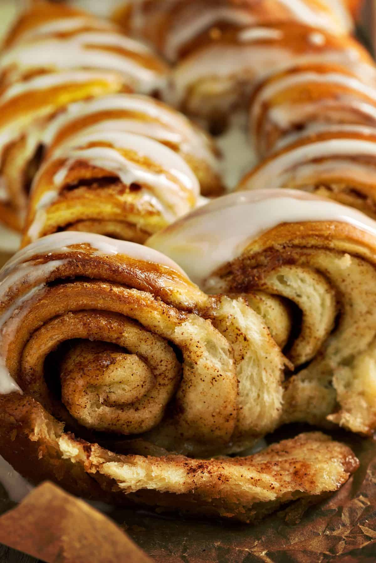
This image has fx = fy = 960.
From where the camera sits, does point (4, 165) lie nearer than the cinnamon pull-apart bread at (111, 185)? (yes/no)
No

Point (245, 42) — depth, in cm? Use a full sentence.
In camera coordinates, point (245, 42) has a depth of 51.9 cm.

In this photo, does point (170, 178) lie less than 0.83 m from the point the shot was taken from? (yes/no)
Yes

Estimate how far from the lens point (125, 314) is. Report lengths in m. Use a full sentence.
Point (125, 314) has a depth from the camera of 0.346 m.

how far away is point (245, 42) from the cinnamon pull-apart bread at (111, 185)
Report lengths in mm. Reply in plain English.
Straight-line distance, the cinnamon pull-apart bread at (111, 185) to point (245, 42): 160 mm.

